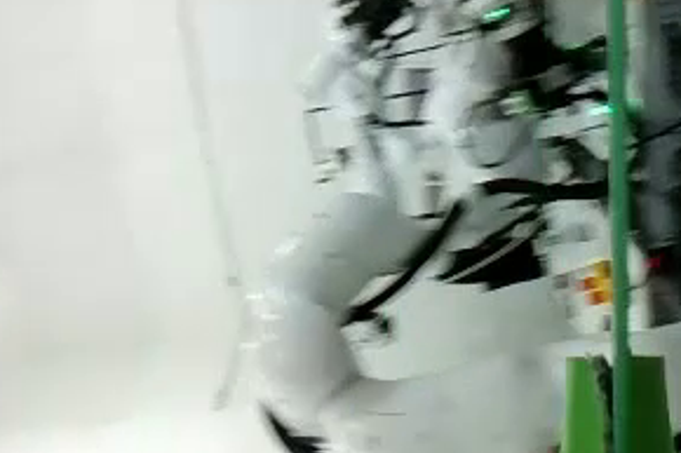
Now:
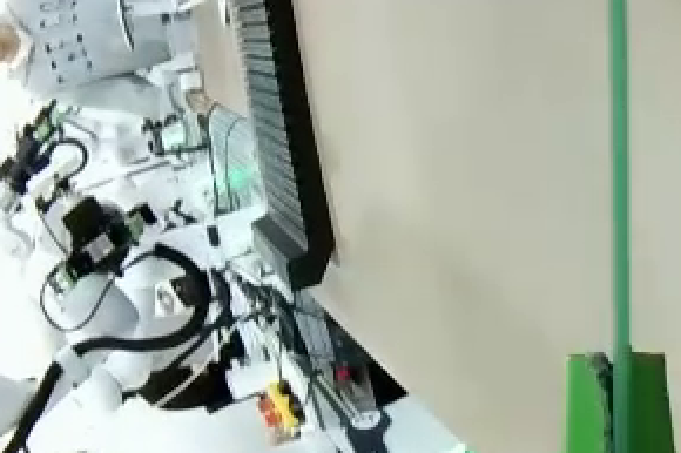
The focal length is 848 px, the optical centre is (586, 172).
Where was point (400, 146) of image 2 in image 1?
out of view
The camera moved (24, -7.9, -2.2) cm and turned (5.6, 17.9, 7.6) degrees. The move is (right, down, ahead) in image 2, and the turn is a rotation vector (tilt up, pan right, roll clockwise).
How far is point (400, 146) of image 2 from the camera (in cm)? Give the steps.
In image 1: out of view, so can't triangulate
Depth: about 52.7 cm
